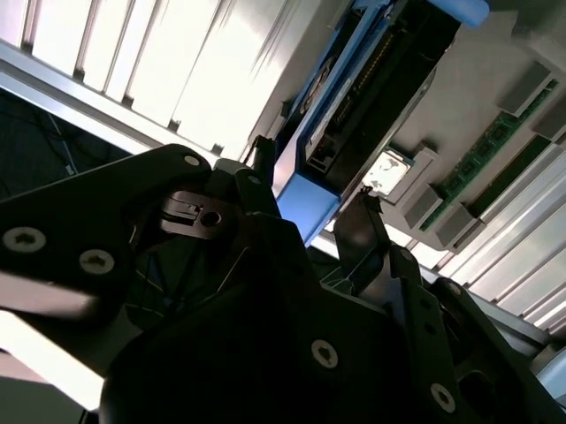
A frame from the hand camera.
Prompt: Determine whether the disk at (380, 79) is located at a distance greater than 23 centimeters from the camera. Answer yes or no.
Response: No

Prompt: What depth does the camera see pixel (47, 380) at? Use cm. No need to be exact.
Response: The camera is 6 centimeters from pixel (47, 380).

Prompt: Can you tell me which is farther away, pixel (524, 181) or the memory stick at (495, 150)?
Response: Pixel (524, 181) is the farther one.

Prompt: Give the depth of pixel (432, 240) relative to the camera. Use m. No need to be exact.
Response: Looks like 0.32 meters.

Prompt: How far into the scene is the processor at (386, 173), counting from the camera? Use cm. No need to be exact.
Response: 27 centimeters or so.

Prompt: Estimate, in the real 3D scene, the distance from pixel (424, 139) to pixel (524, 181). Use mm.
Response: About 102 millimeters apart.

